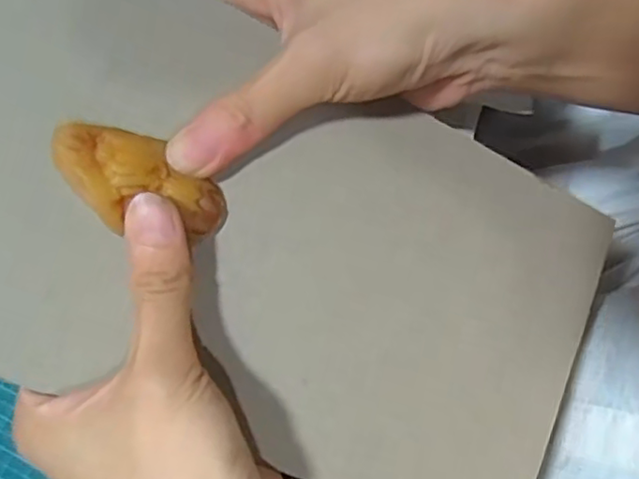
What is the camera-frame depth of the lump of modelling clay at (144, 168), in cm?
20.5
